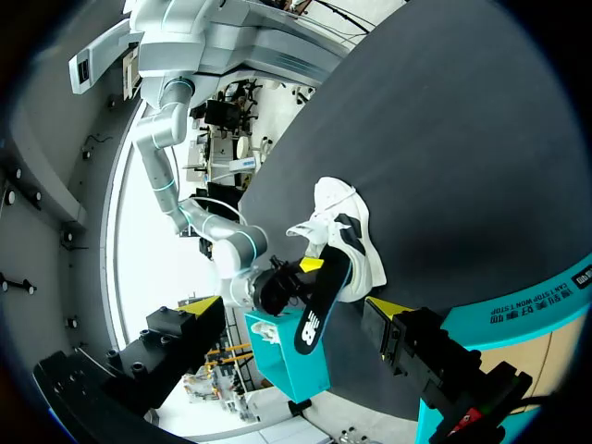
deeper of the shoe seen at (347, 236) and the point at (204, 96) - the point at (204, 96)
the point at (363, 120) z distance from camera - 15.1 in
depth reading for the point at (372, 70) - 13.0 in
